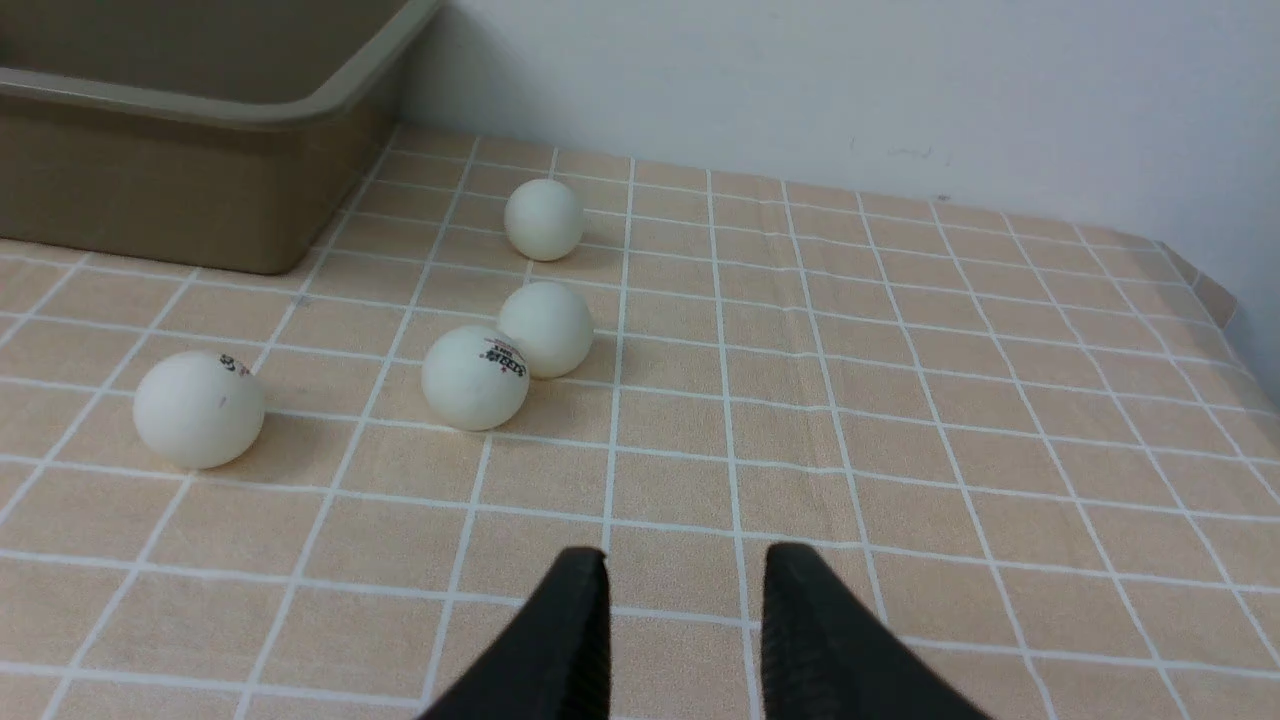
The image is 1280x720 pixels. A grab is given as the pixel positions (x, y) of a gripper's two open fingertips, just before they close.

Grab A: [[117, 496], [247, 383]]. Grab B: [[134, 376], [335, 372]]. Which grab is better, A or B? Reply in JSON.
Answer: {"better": "A", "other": "misses"}

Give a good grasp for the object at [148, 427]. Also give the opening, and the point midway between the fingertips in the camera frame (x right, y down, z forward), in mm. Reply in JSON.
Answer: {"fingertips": [[98, 429], [308, 461]], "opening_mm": 72, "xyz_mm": [-157, 24, 314]}

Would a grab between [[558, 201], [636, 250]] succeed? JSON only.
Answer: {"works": false, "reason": "misses"}

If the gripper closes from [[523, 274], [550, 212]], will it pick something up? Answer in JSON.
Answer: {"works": true}

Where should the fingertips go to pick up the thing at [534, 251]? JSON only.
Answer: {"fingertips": [[469, 254], [617, 235]]}

